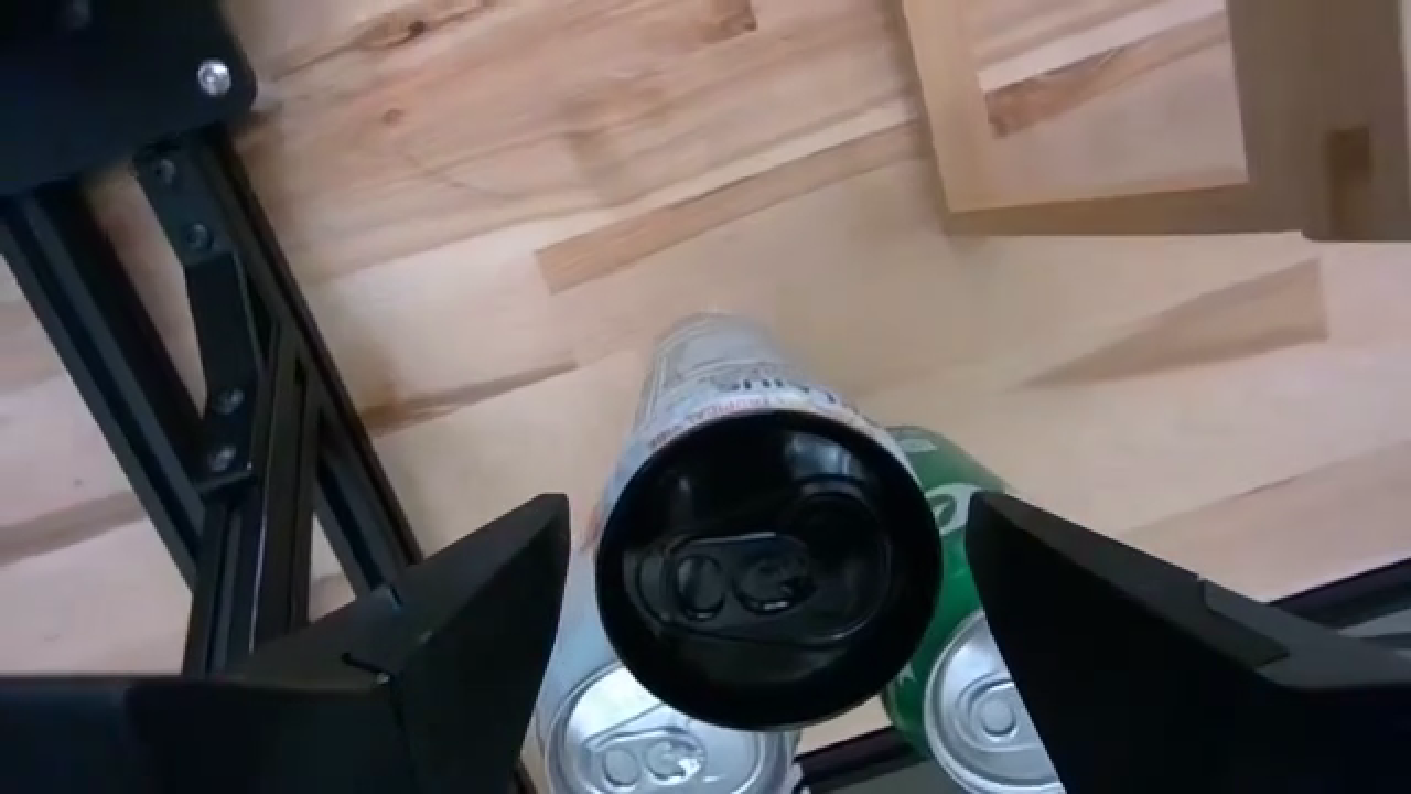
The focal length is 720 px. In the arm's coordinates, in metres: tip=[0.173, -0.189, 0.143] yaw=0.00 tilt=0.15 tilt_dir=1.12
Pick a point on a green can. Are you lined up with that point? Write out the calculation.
Green can: at (953, 475)
Going straight down, the gripper lands at: (771, 515)
Gap right in the image ~ 0.065 m
Gap up in the image ~ -0.023 m, ignoring height (the point only appears above the landing spot because of the viewpoint)
Image right, in the arm's axes = (cos(yaw), sin(yaw)) = (cos(0.00), sin(0.00)) = (1.000, 0.000)
Image up, in the arm's axes = (-sin(yaw), cos(yaw)) = (0.000, 1.000)
Move = gap right * image right + gap up * image up = 0.065 * (1.000, 0.000) + (-0.023) * (0.000, 1.000) = (0.065, -0.023) m
Target = tip + move = (0.173, -0.189) + (0.065, -0.023) = (0.238, -0.212) m
Distance to move = sqrt(0.065**2 + (-0.023)**2) = 0.069 m
Lined up (within 0.02 m)? 0.069 >= 0.02, so no
